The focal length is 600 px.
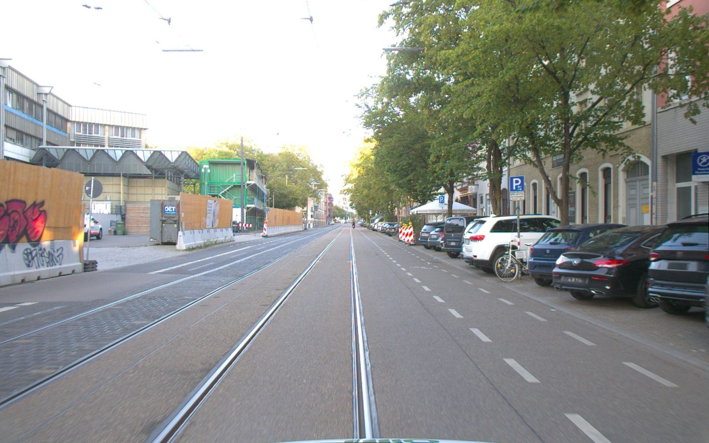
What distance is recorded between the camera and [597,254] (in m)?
11.0

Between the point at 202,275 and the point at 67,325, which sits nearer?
the point at 67,325

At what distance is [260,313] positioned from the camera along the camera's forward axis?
32.9 ft

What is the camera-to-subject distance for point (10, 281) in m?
14.8

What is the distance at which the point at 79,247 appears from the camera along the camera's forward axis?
747 inches

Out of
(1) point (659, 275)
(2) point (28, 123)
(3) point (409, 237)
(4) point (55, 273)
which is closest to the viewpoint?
(1) point (659, 275)

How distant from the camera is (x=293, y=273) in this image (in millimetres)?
17660

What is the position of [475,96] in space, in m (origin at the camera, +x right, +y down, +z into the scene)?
(3.49, -3.50, 18.11)

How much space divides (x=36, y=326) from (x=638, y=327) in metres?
8.92

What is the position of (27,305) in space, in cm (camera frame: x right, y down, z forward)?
(-615, 155, 1104)

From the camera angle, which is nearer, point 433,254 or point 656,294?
point 656,294

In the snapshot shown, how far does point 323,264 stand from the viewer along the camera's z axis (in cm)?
2170

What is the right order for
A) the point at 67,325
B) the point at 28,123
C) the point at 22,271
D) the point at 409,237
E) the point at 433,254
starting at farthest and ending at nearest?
the point at 28,123 → the point at 409,237 → the point at 433,254 → the point at 22,271 → the point at 67,325

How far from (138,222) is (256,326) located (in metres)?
45.8

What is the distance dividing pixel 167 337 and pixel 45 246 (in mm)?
11212

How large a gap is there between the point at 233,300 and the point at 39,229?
8230 millimetres

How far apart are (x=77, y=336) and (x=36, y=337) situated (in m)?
0.51

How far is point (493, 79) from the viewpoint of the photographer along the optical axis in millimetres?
17061

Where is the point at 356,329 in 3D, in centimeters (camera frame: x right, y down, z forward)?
(-6, 153, 854)

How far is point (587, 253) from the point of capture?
1116cm

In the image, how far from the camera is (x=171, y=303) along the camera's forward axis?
11.0 m

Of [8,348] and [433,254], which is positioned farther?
[433,254]

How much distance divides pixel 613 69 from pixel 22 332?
12803 millimetres
